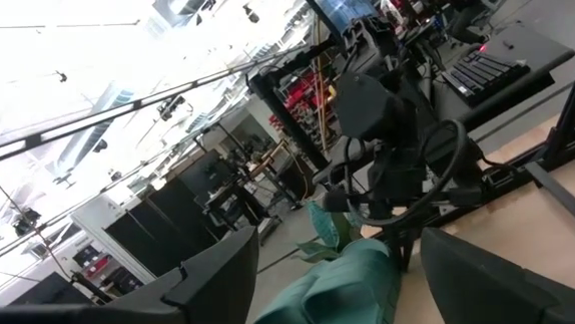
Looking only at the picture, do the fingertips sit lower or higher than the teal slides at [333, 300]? In the picture, the fingertips appear higher than the teal slides at [333, 300].
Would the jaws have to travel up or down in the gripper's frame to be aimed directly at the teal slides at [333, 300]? It's down in the gripper's frame.
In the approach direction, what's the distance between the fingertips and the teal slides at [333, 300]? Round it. About 0.25 metres, forward only.
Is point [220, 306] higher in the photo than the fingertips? No.
